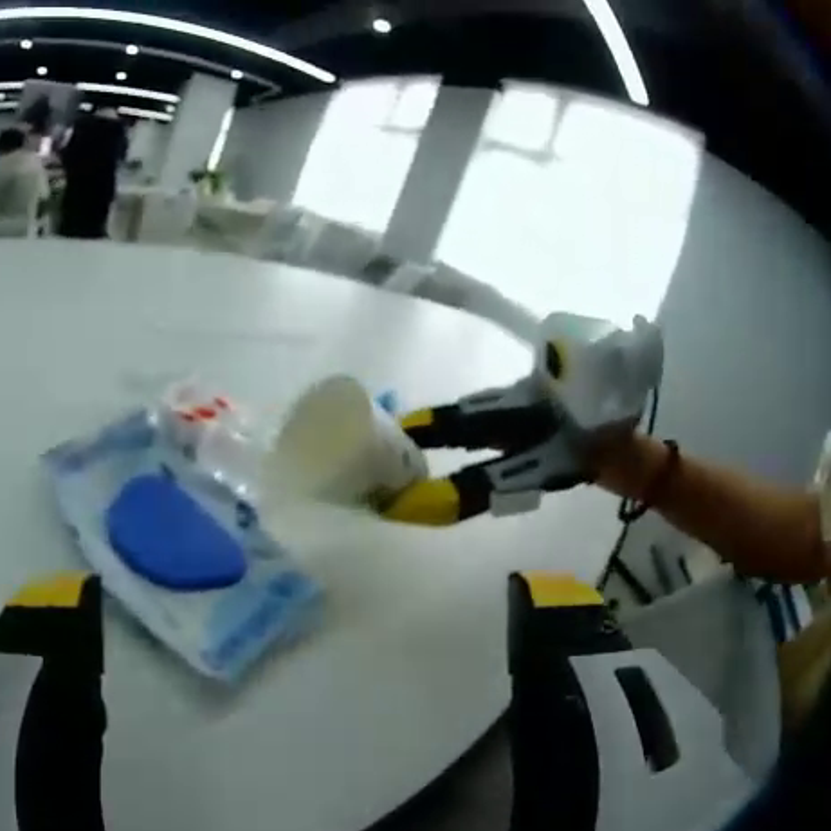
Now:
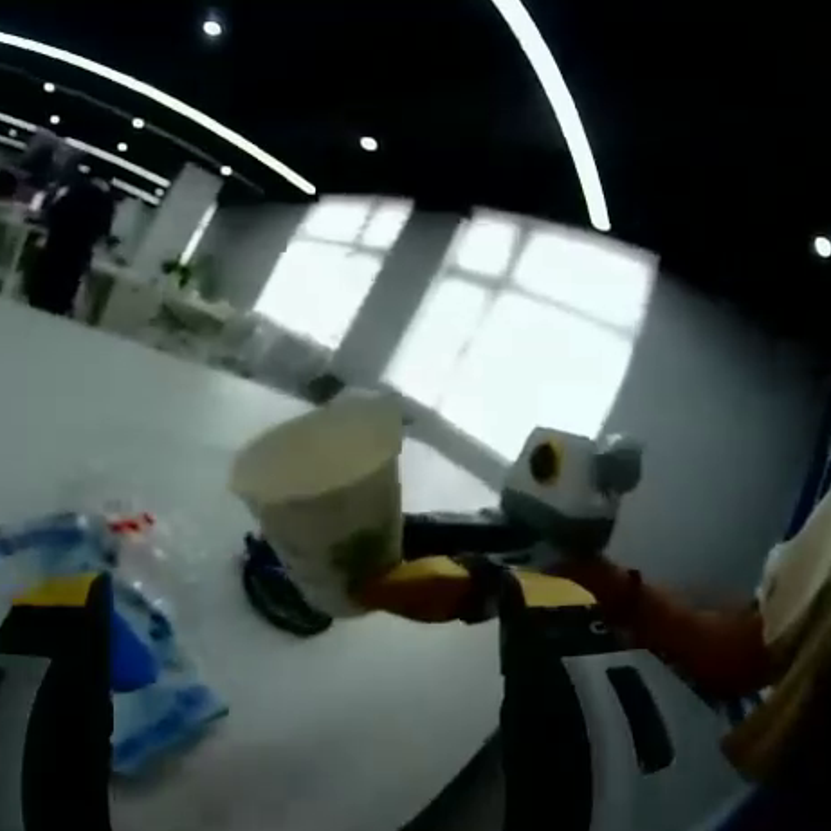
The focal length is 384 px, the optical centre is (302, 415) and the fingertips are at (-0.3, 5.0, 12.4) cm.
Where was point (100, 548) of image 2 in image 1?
[175, 444]
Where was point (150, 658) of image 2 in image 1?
[239, 550]
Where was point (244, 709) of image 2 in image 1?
[345, 587]
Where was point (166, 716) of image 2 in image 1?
[262, 609]
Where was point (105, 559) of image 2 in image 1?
[182, 454]
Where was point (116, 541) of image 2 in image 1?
[191, 433]
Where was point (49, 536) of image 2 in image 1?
[121, 441]
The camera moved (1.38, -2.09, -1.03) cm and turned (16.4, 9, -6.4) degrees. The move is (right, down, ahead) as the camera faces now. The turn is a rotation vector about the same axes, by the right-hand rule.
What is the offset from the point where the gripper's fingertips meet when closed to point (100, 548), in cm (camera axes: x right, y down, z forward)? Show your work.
In image 1: (175, 444)
Lens distortion: too large to triangulate
Depth by eye ≈ 27.8 cm
Right of the camera ≈ -17.1 cm
Down from the camera ≈ 11.3 cm
From the fingertips = (right, down, depth) - fingertips = (-17.1, 11.3, 27.8) - (-0.3, 5.0, 12.4) = (-16.8, 6.3, 15.4) cm
Between the fingers? no
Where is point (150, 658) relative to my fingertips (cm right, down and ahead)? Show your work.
In image 1: (239, 550)
Lens distortion: too large to triangulate
Depth by eye ≈ 21.1 cm
Right of the camera ≈ -10.5 cm
Down from the camera ≈ 16.9 cm
From the fingertips = (right, down, depth) - fingertips = (-10.5, 16.9, 21.1) - (-0.3, 5.0, 12.4) = (-10.2, 11.9, 8.7) cm
Between the fingers? no
